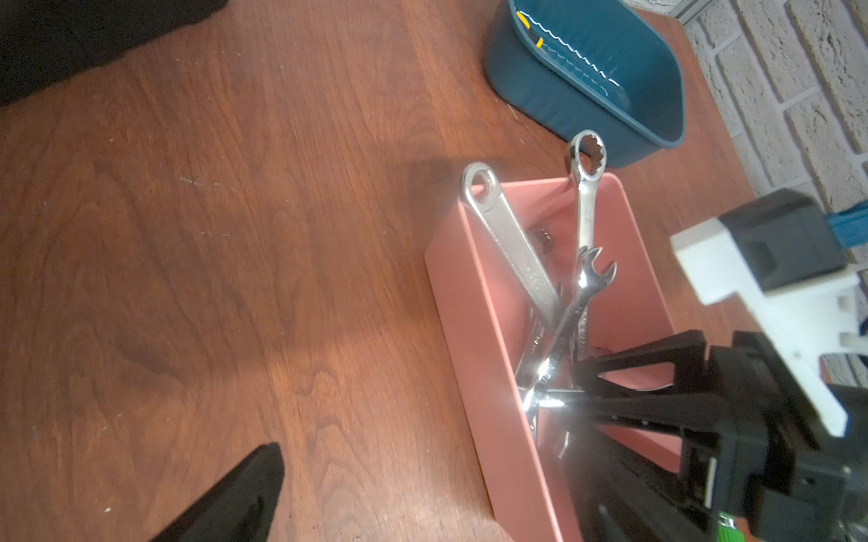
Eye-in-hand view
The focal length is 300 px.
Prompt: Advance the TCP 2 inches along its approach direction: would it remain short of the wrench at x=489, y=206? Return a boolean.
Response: true

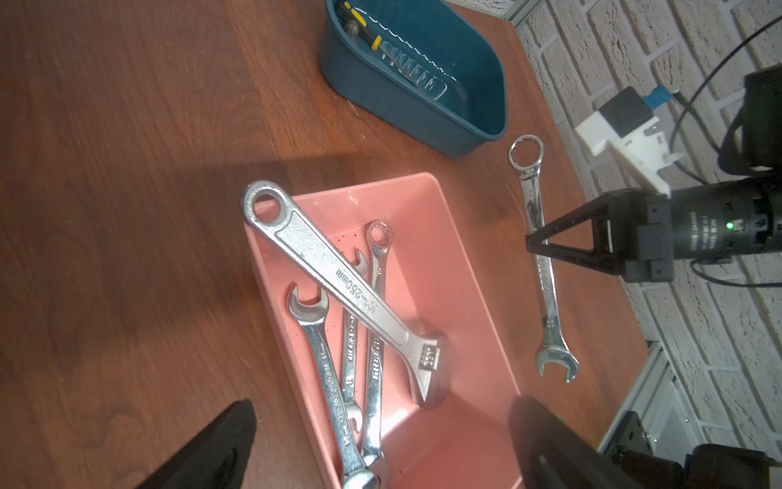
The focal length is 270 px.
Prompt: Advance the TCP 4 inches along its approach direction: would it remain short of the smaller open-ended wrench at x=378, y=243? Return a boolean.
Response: true

